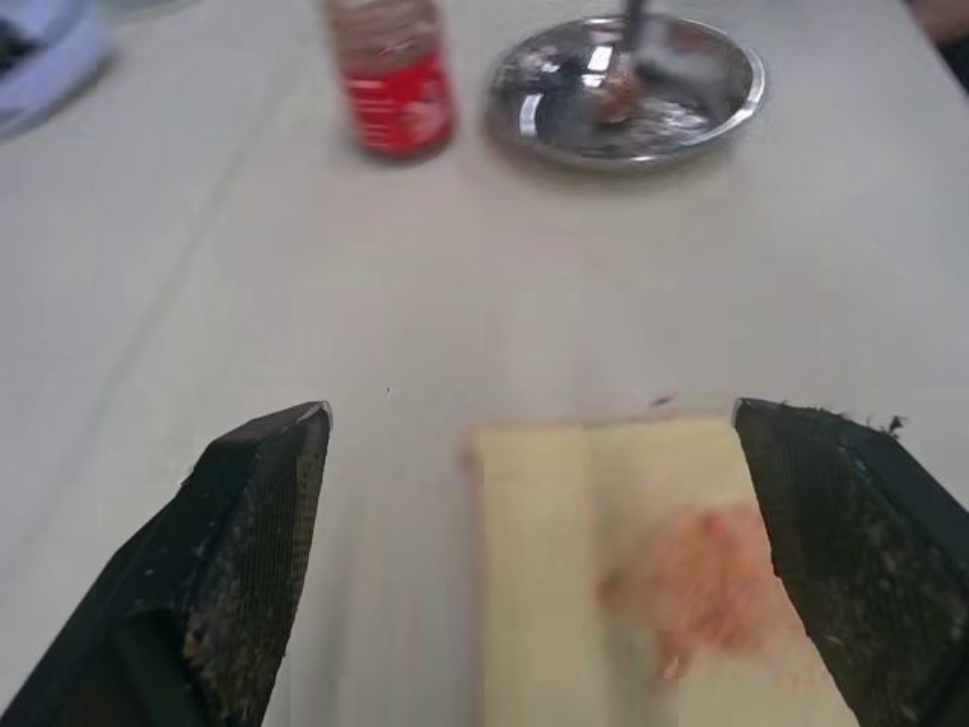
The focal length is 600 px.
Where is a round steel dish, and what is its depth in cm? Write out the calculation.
Position in the image: (701, 79)
Edge pixels: (487, 98), (764, 86)
Size in pixels = √((764 - 487)² + (98 - 86)²) = 277 px
True size ≈ 14.1 cm
Depth = focal length × true size / size in pixels = 600 × 14.1 / 277 = 30.5 cm
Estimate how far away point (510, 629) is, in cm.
17.3
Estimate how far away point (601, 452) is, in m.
0.200
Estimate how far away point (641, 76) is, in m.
0.337
